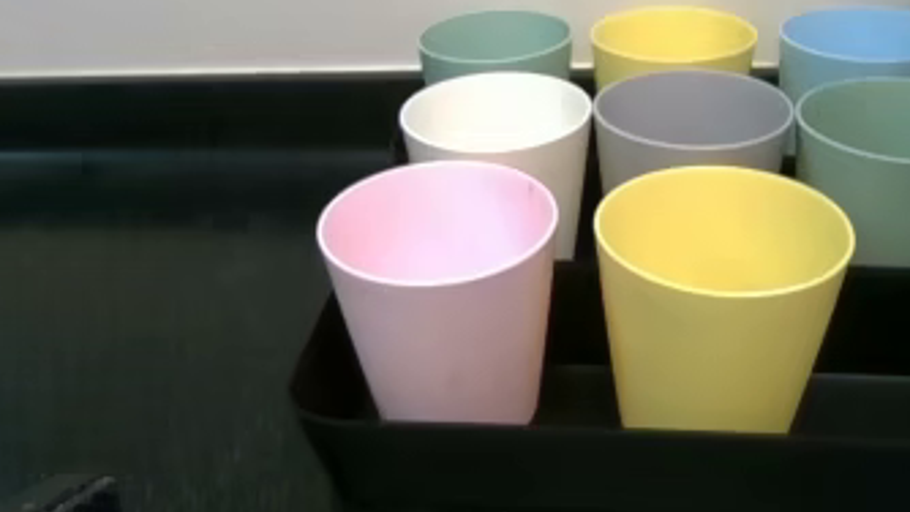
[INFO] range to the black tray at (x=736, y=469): 10.1 inches
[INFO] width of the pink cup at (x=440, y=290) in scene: 2.6 inches
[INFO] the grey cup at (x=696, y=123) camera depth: 14.2 inches
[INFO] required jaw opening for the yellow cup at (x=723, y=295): 2.5 inches
